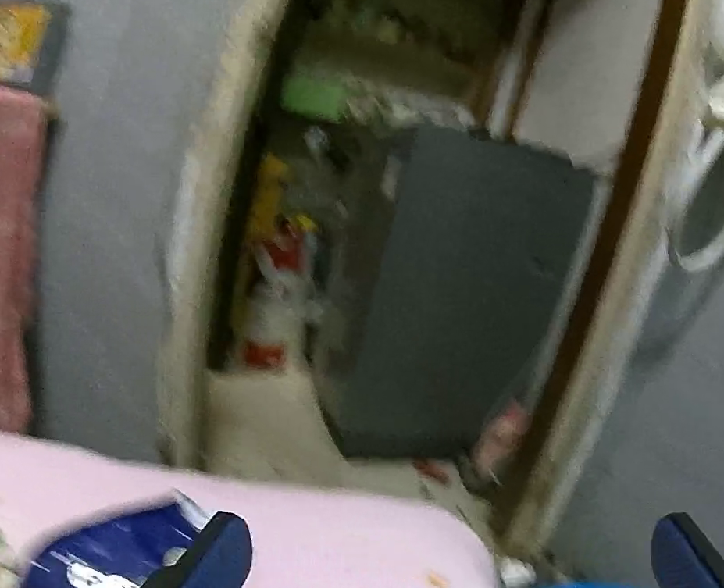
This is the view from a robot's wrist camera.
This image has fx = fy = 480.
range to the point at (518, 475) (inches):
37
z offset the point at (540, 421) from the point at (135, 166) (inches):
13
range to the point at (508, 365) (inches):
47
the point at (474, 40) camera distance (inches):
70
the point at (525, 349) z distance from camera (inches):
47
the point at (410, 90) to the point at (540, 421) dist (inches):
57
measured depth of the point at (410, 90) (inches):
72
